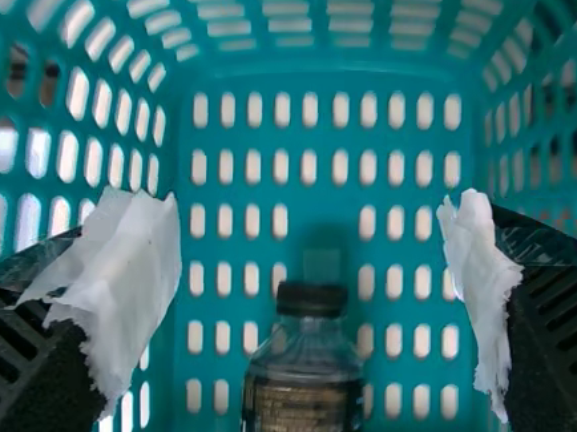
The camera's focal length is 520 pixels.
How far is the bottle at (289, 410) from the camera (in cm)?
27.3
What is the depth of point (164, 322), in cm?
32.5
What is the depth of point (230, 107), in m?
0.337
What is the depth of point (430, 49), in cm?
30.9
